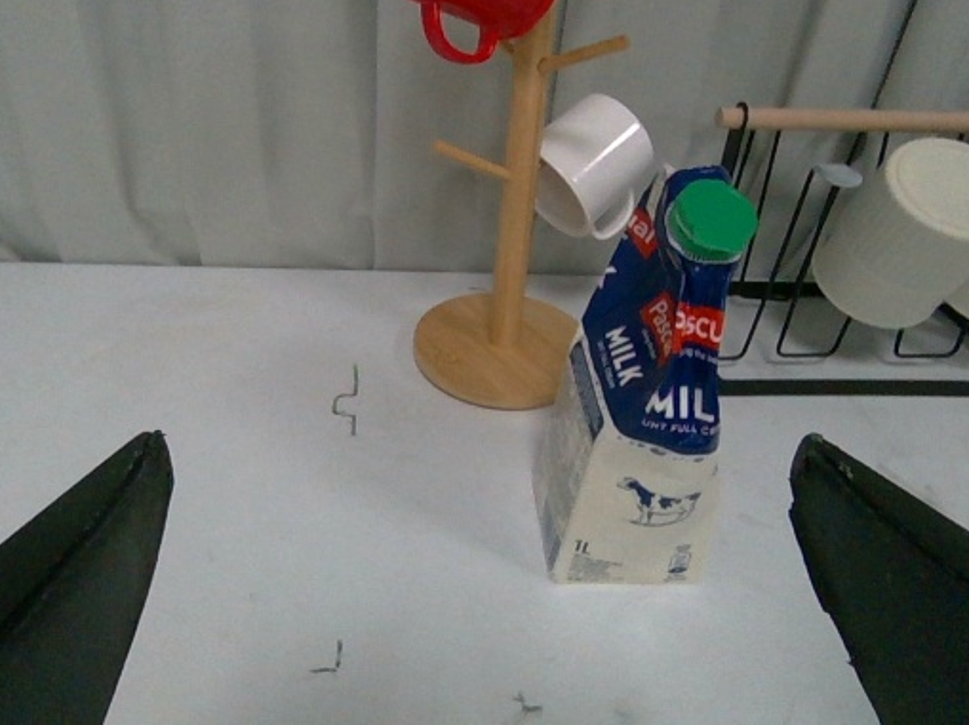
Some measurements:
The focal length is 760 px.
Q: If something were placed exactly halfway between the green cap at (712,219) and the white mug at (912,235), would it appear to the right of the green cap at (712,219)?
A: yes
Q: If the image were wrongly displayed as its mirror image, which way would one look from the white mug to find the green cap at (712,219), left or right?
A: right
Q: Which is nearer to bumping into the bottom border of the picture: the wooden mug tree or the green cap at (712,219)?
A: the wooden mug tree
